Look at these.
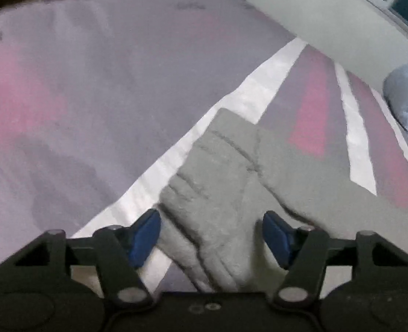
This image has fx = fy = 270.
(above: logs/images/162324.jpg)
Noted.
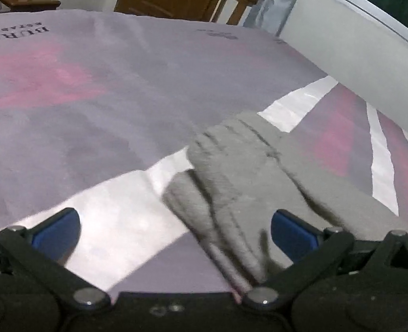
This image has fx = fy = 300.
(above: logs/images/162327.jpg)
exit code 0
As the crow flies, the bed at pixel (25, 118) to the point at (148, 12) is 2048mm.
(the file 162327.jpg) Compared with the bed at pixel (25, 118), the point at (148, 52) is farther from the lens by 206mm.
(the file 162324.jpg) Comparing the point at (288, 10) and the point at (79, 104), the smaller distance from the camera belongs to the point at (79, 104).
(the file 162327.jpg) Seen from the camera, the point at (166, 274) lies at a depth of 153mm.
